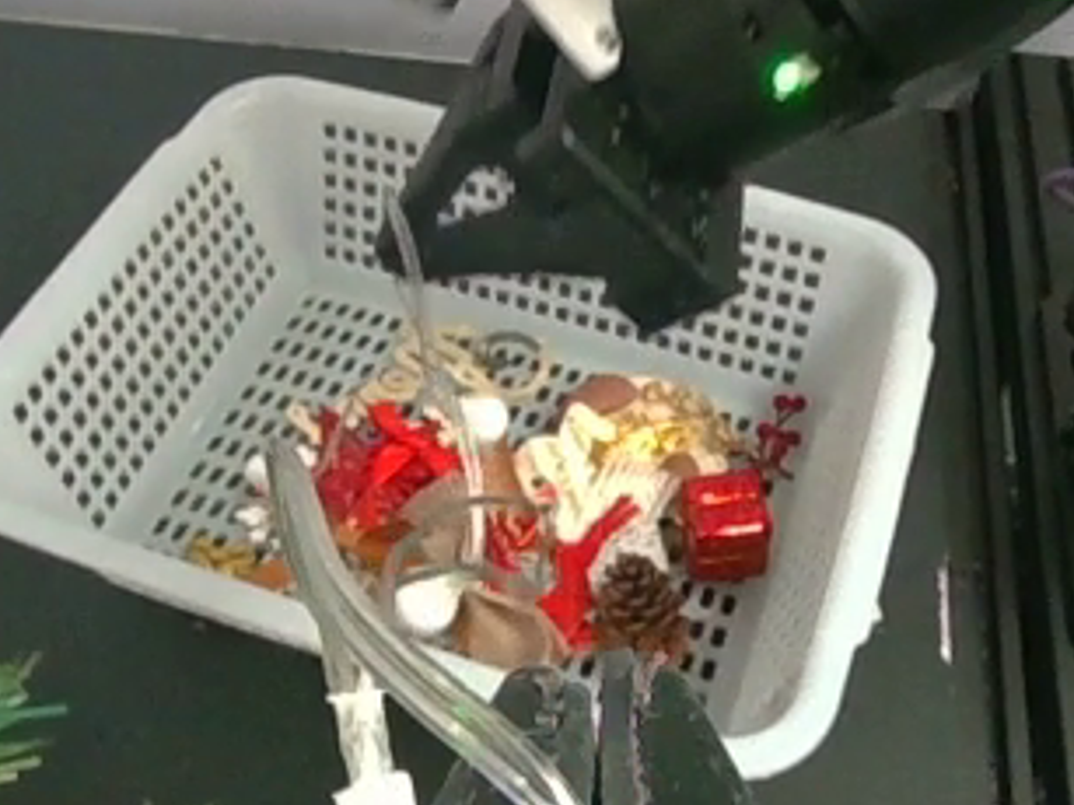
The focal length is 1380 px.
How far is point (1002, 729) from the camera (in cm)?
56.4
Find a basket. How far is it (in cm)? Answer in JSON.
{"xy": [229, 295], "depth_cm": 66.3}
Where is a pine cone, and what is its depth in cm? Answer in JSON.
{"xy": [641, 607], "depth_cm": 54.6}
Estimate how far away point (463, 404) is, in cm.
64.1
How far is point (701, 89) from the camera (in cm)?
30.9
